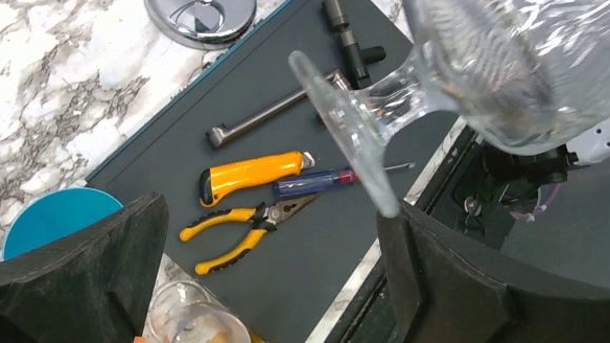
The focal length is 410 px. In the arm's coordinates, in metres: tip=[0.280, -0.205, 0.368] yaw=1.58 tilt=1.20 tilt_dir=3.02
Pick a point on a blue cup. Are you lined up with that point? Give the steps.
Blue cup: pixel (64, 211)
Spot straight below the gripper: (186, 254)
Error right in the picture ≈ -0.102 m
Error up in the picture ≈ 0.023 m
Picture right, in the arm's axes = (cos(yaw), sin(yaw)) = (cos(1.58), sin(1.58)) = (-0.009, 1.000)
Picture up, in the arm's axes = (-sin(yaw), cos(yaw)) = (-1.000, -0.009)
Move = error right × picture right + error up × picture up = -0.102 × (-0.009, 1.000) + 0.023 × (-1.000, -0.009) = (-0.022, -0.102) m
Target = tip + move = (0.280, -0.205) + (-0.022, -0.102) = (0.258, -0.307) m
Distance to move = √((-0.022)² + (-0.102)²) = 0.104 m
Lined up (within 0.02 m)? 0.104 ≥ 0.02, so no
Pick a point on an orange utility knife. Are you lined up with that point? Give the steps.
Orange utility knife: pixel (219, 180)
Spot straight below the gripper: (186, 254)
Error right in the picture ≈ 0.027 m
Error up in the picture ≈ 0.076 m
Picture right, in the arm's axes = (cos(yaw), sin(yaw)) = (cos(1.58), sin(1.58)) = (-0.009, 1.000)
Picture up, in the arm's axes = (-sin(yaw), cos(yaw)) = (-1.000, -0.009)
Move = error right × picture right + error up × picture up = 0.027 × (-0.009, 1.000) + 0.076 × (-1.000, -0.009) = (-0.076, 0.026) m
Target = tip + move = (0.280, -0.205) + (-0.076, 0.026) = (0.204, -0.179) m
Distance to move = √((-0.076)² + 0.026²) = 0.080 m
Lined up (within 0.02 m)? 0.080 ≥ 0.02, so no
